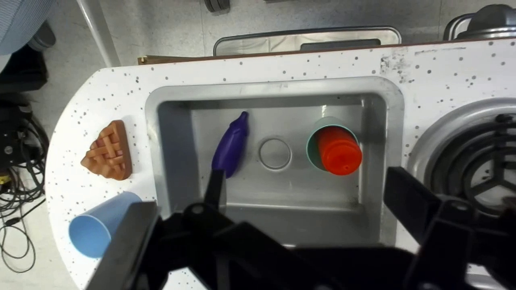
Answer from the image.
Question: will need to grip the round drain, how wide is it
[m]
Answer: 0.041

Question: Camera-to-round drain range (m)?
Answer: 0.370

